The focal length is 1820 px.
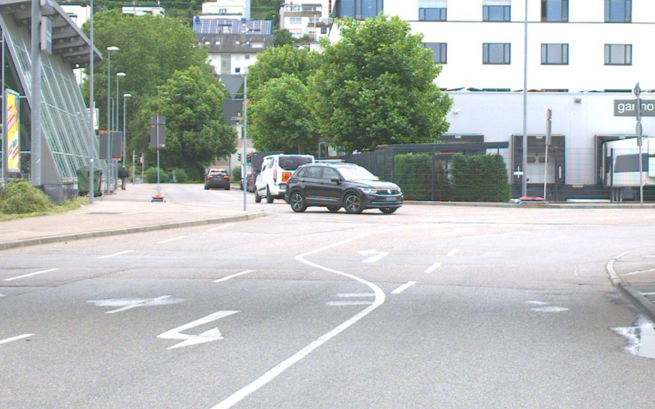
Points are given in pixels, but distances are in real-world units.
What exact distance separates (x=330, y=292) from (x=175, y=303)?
2.98m

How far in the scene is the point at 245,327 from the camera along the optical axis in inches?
728

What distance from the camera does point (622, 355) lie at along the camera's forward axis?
16710 millimetres

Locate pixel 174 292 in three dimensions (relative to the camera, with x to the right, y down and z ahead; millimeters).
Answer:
(-2039, 1164, 24427)

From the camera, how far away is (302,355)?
1580cm

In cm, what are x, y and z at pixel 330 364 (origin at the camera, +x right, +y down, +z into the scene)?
(3, 134, 1543)

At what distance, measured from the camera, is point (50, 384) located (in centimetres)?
1331

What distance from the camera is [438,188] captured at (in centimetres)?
6932

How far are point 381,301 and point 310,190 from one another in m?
38.4

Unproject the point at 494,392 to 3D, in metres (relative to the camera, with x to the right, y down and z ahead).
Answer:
(1.23, 1.37, 13.34)

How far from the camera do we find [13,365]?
14714 mm

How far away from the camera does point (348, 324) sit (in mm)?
19084

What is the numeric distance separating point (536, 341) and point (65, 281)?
10.6m

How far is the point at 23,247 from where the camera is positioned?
36446mm

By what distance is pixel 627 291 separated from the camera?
2699 centimetres

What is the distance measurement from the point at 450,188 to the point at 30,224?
28231mm
